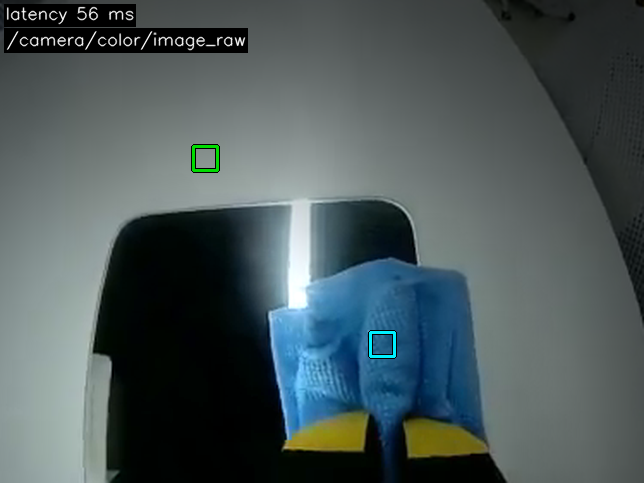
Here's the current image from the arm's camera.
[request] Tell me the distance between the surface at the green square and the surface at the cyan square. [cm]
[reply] 15.6cm
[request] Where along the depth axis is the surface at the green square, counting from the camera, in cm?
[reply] 20.8cm
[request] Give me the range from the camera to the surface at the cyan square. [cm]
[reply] 11.0cm
